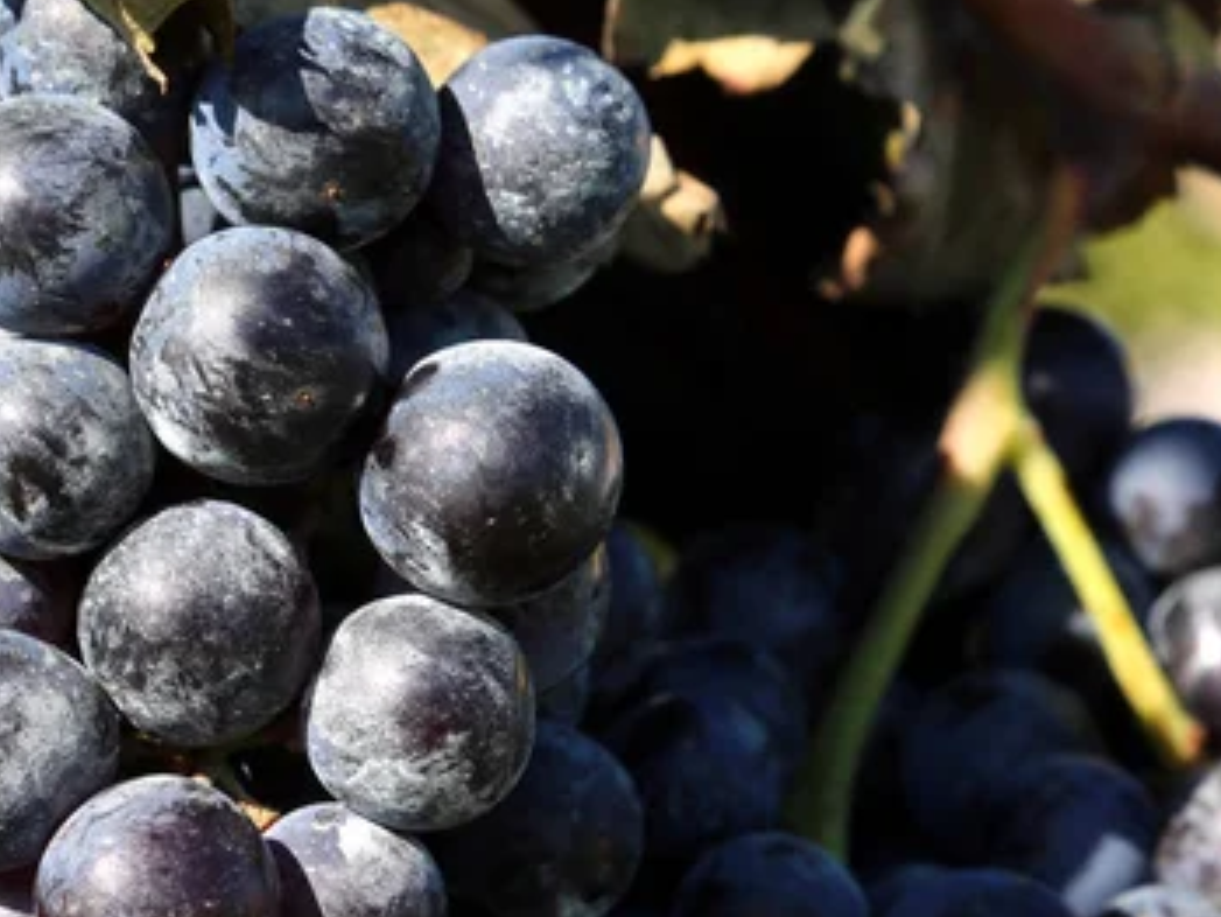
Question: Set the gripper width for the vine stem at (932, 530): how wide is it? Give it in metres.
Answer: 0.003 m.

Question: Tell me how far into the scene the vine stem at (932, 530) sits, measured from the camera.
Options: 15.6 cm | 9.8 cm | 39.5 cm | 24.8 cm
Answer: 24.8 cm

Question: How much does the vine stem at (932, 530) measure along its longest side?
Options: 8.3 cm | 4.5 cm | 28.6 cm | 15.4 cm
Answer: 4.5 cm

